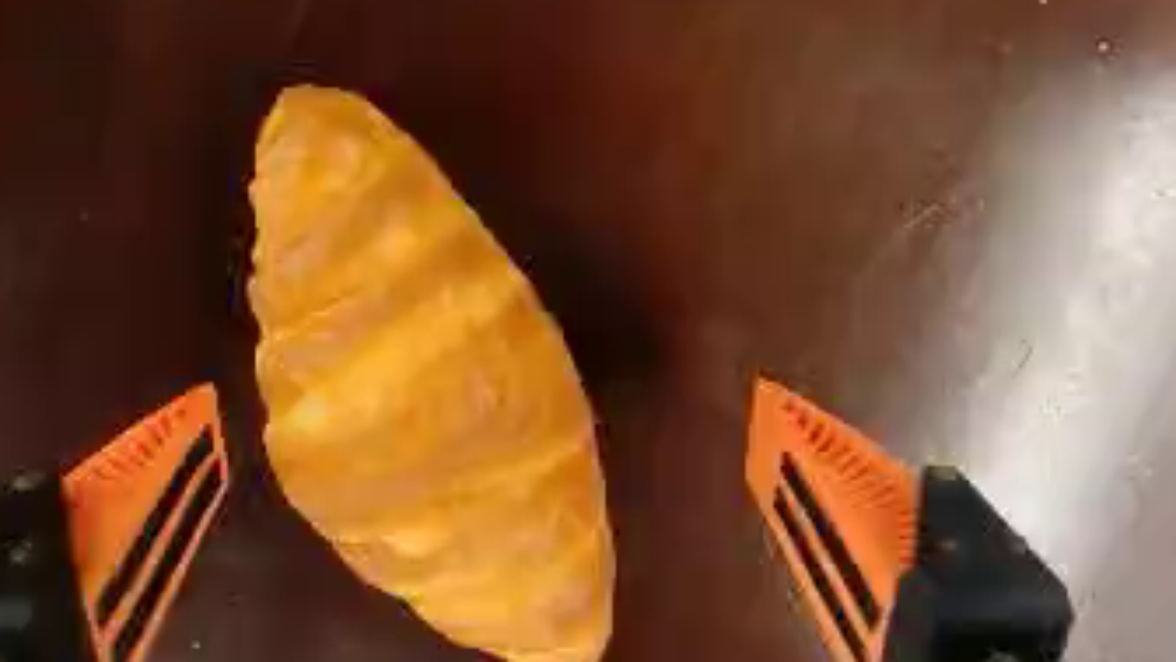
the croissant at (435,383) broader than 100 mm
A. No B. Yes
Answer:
A
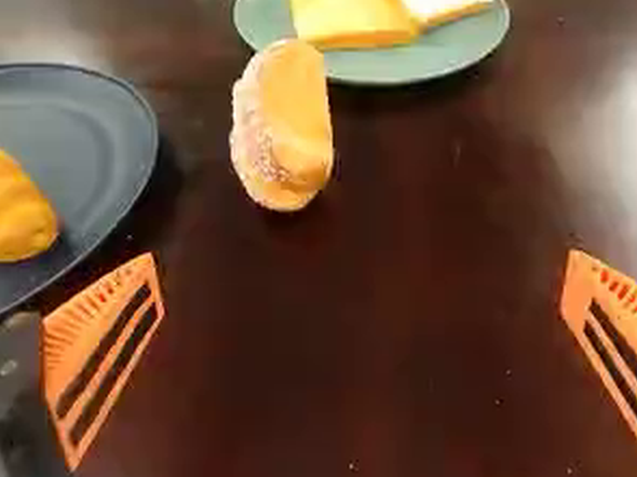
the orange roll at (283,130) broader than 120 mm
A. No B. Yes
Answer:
A
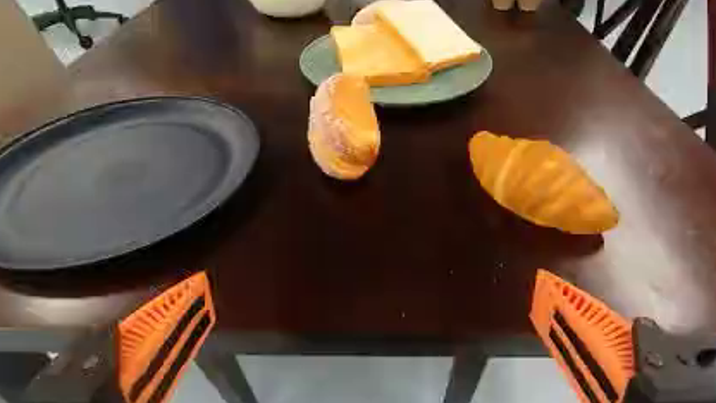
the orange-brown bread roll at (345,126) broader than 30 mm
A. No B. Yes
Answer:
B
